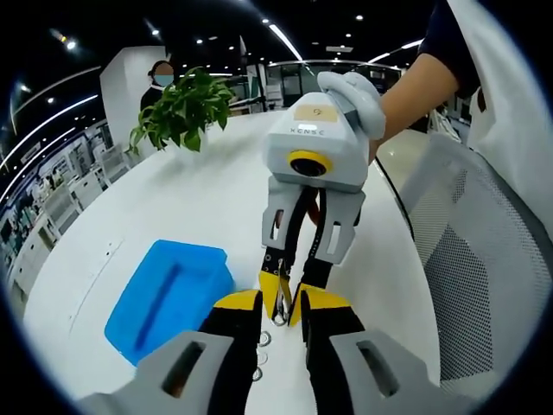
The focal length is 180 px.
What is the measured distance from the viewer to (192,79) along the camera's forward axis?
0.458 m

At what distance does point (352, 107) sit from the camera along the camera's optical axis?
0.307ft

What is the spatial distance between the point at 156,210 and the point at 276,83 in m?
5.743

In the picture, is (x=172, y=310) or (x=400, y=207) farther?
(x=400, y=207)

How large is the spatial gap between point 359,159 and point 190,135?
54.8 cm

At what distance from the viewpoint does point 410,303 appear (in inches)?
6.13

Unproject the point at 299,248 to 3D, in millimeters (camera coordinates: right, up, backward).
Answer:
(27, -58, -256)

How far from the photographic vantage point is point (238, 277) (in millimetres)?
226

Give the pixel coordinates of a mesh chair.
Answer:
[484,284]

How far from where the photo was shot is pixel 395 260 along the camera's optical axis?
0.211 meters

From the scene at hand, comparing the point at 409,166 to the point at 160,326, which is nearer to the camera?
the point at 160,326

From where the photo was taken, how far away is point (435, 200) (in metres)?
0.248

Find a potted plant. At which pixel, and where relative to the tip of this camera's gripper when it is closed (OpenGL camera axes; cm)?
[181, 107], offset (-28.8, 34.8, -29.7)

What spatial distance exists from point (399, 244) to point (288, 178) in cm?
21.0

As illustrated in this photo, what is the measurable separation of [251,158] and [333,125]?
0.503 m

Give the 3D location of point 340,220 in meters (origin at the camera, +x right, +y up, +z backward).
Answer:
(0.049, -0.010, -0.141)

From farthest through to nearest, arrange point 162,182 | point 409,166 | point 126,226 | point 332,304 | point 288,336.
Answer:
point 409,166, point 162,182, point 126,226, point 288,336, point 332,304

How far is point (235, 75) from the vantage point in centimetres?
406.1

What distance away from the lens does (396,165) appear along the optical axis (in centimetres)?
236.4
